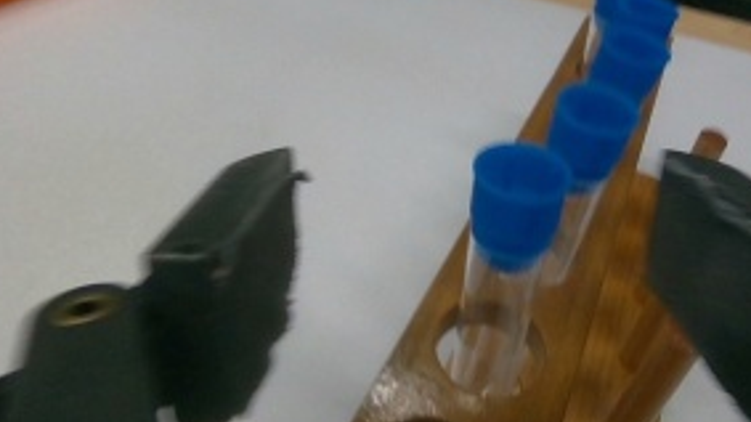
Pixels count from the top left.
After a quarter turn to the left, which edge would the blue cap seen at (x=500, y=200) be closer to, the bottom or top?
top
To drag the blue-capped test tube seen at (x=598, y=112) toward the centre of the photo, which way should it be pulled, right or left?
left
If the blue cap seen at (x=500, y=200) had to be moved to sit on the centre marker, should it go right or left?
left
